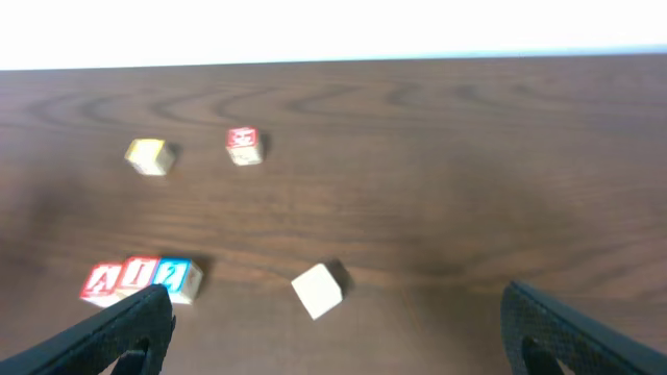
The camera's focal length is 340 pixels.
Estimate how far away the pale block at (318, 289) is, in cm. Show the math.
Real span ≈ 3.3 cm
Edges: (301, 301), (335, 279)
Span in the image = √((335 - 301)² + (301 - 279)²) = 40 px
Depth = focal length × real span / span in the image = 340 × 3.3 / 40 = 28.1 cm
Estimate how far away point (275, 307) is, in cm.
30.3
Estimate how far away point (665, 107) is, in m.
0.41
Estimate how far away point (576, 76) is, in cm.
45.2
